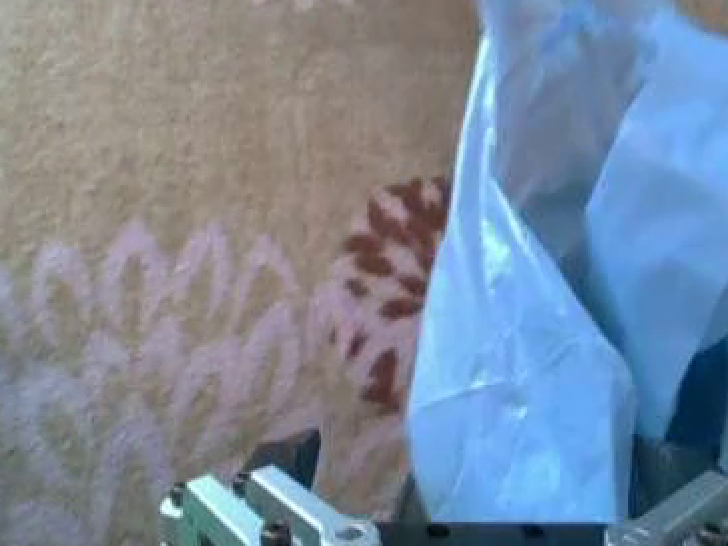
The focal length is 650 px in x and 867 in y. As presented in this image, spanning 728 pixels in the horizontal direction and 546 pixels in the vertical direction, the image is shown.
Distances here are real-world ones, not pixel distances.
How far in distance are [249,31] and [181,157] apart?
0.145m

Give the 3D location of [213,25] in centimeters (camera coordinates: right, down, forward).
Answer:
(-15.2, -19.2, 68.7)

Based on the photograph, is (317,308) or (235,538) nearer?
(235,538)

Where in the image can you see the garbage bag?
[634, 265]

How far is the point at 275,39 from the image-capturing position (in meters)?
0.689

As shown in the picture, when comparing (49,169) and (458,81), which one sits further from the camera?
(458,81)

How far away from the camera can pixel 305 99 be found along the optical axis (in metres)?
0.657

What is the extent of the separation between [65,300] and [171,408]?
110 millimetres

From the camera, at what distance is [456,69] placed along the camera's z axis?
70.5 centimetres

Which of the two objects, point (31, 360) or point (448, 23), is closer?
point (31, 360)

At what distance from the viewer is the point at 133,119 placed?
619 millimetres

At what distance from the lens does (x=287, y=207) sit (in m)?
0.598

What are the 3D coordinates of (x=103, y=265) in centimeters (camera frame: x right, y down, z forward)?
(-20.7, -0.5, 55.1)

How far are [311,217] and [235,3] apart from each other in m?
0.228

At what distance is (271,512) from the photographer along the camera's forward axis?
141mm

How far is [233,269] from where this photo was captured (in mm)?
564

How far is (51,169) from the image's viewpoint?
58.6 centimetres

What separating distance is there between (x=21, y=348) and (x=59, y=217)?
9.1cm
